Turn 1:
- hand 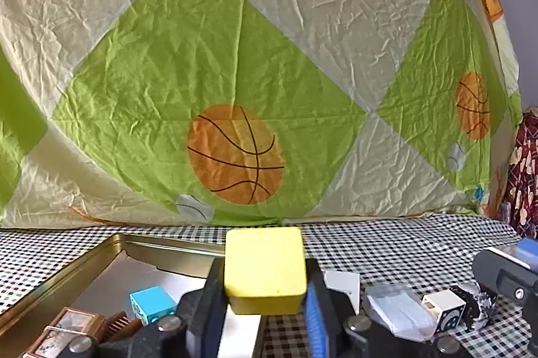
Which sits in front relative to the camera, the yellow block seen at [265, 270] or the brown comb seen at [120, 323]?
yellow block
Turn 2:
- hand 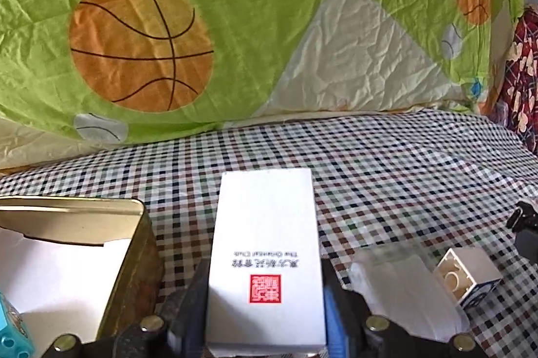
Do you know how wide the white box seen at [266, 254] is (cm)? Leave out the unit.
4.0
